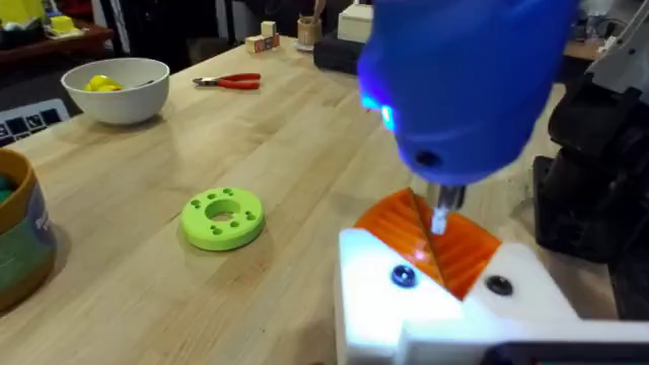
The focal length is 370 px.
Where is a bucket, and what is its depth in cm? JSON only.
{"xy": [20, 238], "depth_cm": 30.1}
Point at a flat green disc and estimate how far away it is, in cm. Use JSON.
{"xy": [224, 217], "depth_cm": 42.0}
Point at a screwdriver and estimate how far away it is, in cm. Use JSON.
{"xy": [461, 85], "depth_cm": 7.8}
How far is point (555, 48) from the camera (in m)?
0.077
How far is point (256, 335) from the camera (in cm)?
31.0
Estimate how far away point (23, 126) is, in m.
1.310
